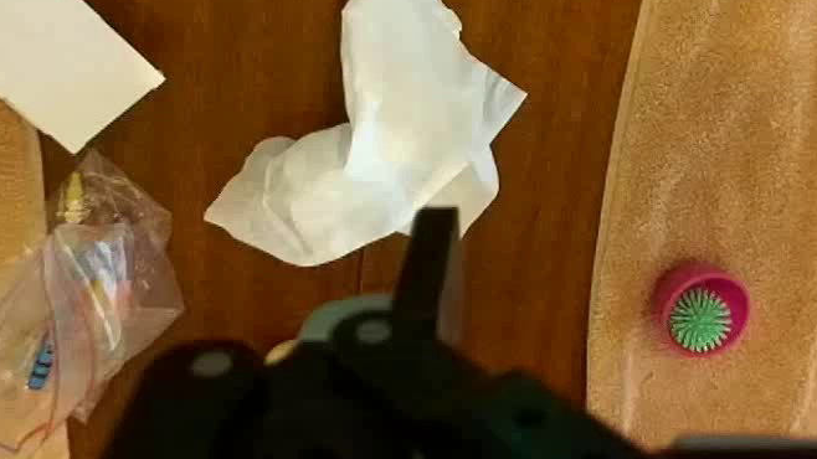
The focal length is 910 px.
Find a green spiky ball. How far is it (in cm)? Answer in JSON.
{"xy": [699, 318], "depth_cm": 55.9}
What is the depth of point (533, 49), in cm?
51.1
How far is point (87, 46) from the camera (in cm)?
41.2
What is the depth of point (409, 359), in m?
0.11
